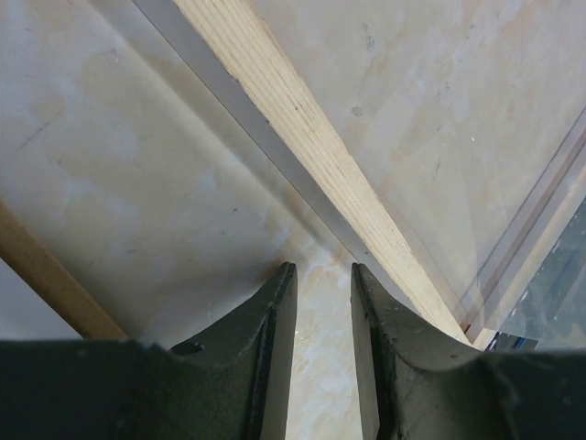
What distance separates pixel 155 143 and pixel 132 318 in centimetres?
5.2

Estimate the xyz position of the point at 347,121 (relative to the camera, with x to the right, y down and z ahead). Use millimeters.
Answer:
(20, -37, 146)

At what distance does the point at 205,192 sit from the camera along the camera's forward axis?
0.12 m

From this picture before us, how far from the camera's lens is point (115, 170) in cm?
10.4

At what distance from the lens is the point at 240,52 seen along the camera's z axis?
3.64 inches

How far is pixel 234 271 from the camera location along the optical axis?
0.454 feet

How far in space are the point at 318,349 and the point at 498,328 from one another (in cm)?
23.5

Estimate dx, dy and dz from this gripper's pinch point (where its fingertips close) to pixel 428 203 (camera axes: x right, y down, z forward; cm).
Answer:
(5.9, -2.8, 5.1)

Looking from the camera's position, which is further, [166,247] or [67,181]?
[166,247]

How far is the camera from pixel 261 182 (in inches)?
5.21

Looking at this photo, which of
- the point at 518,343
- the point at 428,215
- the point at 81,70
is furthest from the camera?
the point at 518,343

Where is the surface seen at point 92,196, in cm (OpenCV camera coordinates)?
(-5.0, -0.6, 10.2)

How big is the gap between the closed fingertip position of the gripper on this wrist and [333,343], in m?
0.06

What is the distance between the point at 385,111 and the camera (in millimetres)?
157

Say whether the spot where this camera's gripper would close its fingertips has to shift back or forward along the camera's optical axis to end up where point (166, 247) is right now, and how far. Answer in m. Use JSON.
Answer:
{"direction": "back", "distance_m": 0.029}

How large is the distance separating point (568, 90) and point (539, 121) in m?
0.04

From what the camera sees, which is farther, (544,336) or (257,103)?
(544,336)

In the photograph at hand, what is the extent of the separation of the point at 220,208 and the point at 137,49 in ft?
0.16

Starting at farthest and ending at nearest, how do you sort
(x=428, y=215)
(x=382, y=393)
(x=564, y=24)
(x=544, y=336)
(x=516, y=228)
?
(x=544, y=336) > (x=516, y=228) > (x=564, y=24) > (x=428, y=215) > (x=382, y=393)

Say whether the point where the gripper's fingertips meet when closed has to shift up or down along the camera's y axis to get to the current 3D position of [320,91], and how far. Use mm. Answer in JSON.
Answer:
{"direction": "up", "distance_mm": 63}

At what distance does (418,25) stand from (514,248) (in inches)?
8.03

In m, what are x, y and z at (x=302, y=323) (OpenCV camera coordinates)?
(0.004, 0.044, 0.171)

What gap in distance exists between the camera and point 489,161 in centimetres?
22.6

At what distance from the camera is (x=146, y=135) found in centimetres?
10.5

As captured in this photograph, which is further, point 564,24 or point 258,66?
point 564,24

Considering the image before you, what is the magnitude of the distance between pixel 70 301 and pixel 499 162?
0.23m

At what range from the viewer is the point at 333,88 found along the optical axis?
0.14m
